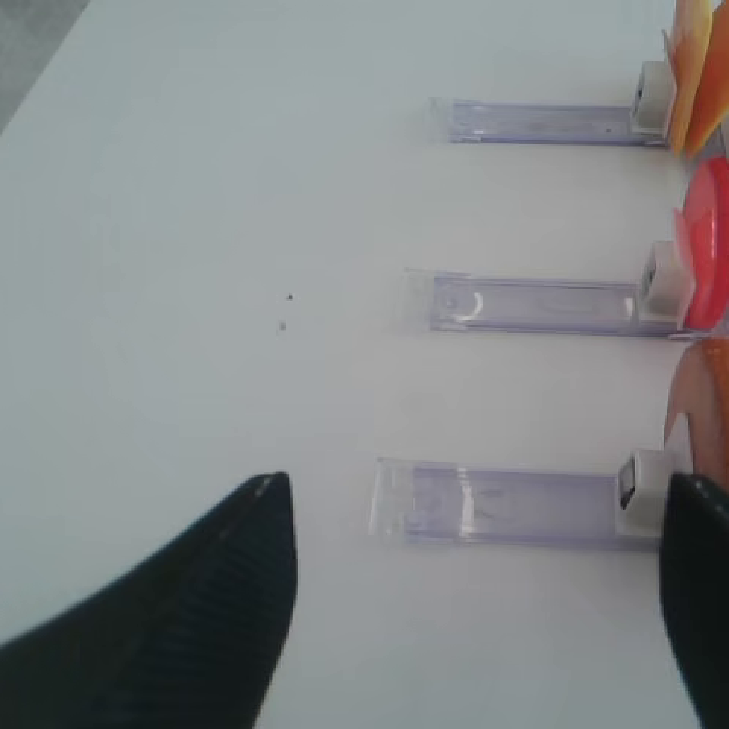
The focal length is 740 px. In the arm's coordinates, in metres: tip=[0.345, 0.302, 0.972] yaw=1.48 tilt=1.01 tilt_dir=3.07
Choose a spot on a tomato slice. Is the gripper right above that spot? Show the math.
Tomato slice: pixel (711, 193)
Where the gripper would land: (496, 722)
Offset right in the picture ≈ 0.104 m
Offset up in the picture ≈ 0.198 m
Picture right, in the arm's axes = (cos(yaw), sin(yaw)) = (cos(1.48), sin(1.48)) = (0.091, 0.996)
Picture up, in the arm's axes = (-sin(yaw), cos(yaw)) = (-0.996, 0.091)
Move = offset right * picture right + offset up * picture up = 0.104 * (0.091, 0.996) + 0.198 * (-0.996, 0.091) = (-0.188, 0.122) m
Target = tip + move = (0.345, 0.302) + (-0.188, 0.122) = (0.157, 0.424) m
Distance to move = sqrt((-0.188)^2 + 0.122^2) = 0.224 m
Lined up (within 0.02 m)? 0.224 >= 0.02, so no
